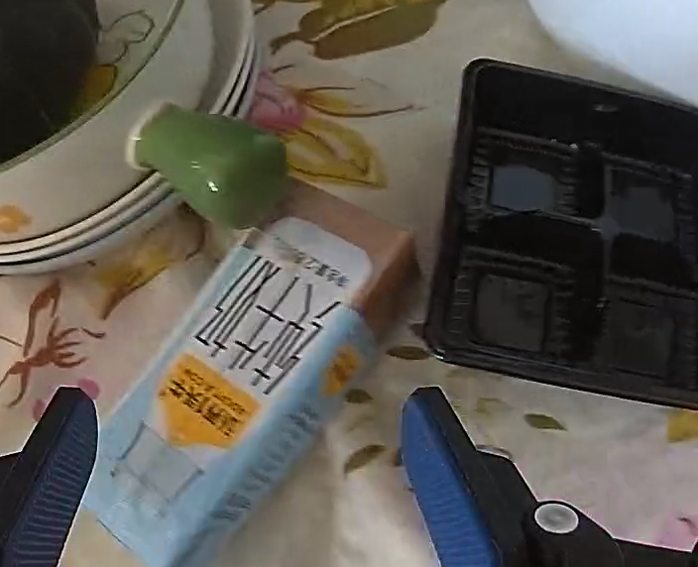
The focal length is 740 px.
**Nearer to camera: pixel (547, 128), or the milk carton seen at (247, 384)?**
The milk carton seen at (247, 384).

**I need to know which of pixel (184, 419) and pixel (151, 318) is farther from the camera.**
Pixel (151, 318).

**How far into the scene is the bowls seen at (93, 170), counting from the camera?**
~182 mm.

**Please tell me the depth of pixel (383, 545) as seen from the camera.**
~185 mm.

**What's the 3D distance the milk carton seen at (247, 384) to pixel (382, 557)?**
~74 mm.

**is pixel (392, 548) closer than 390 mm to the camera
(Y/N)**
Y.

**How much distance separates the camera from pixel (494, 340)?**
~182 mm.

